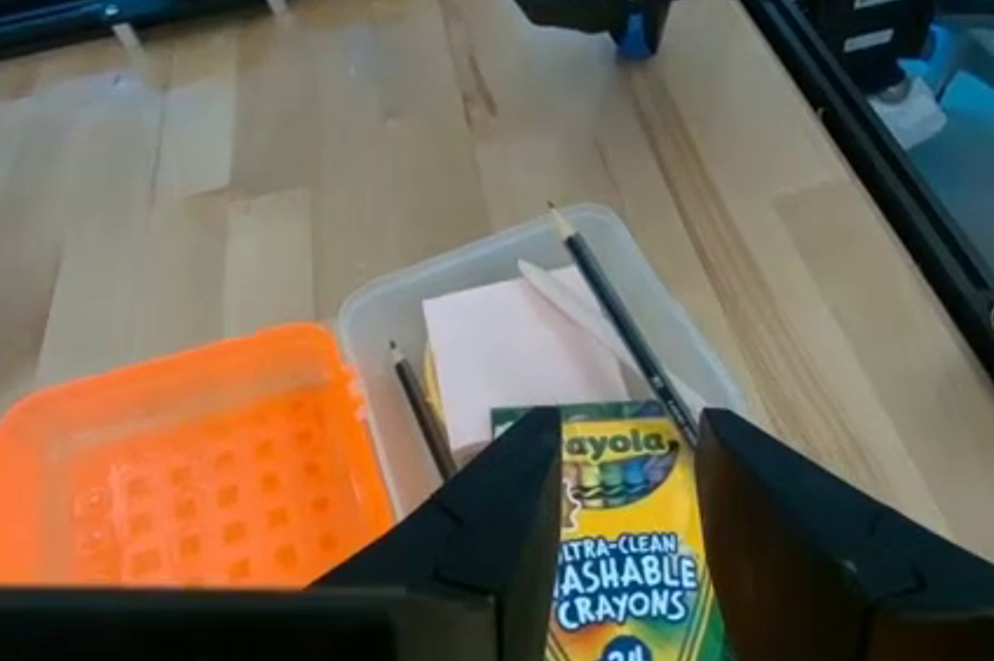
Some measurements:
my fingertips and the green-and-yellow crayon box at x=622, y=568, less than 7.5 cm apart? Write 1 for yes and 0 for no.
0

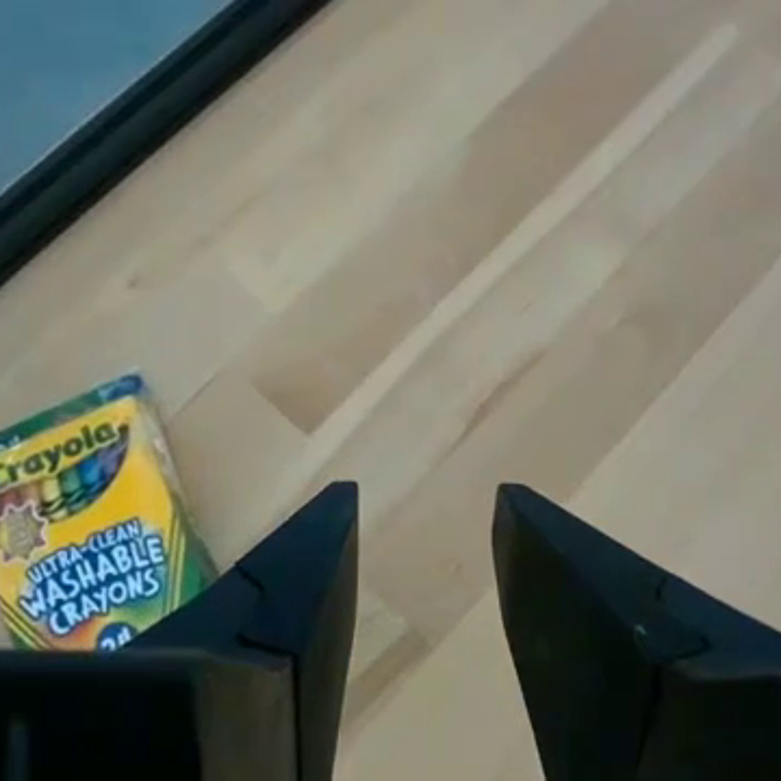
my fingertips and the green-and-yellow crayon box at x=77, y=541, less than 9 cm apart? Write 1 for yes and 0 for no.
0

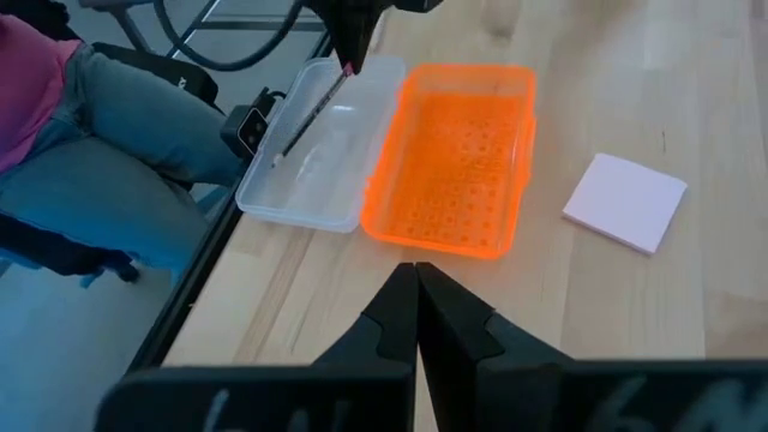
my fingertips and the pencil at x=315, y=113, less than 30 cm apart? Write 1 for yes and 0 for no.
0

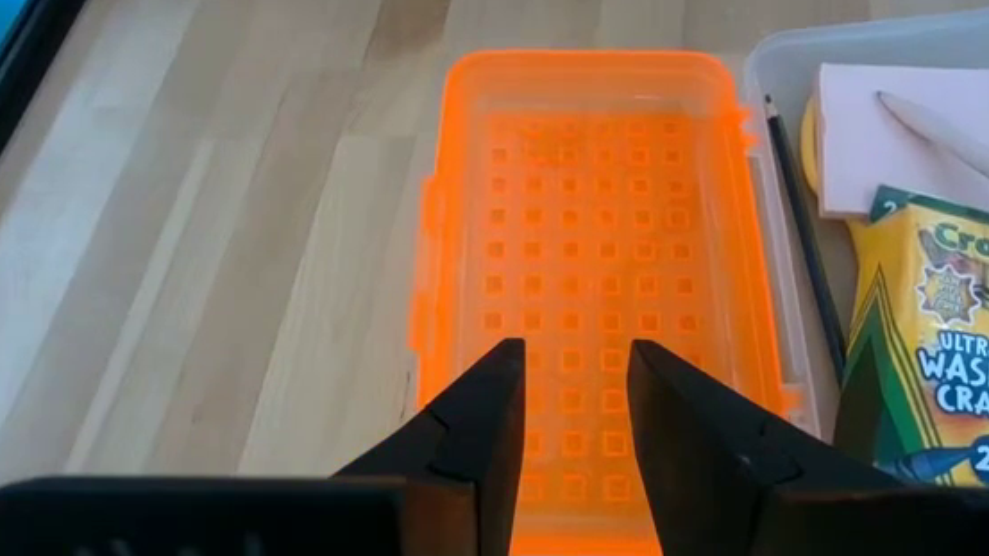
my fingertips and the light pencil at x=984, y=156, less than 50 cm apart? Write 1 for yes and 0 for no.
1

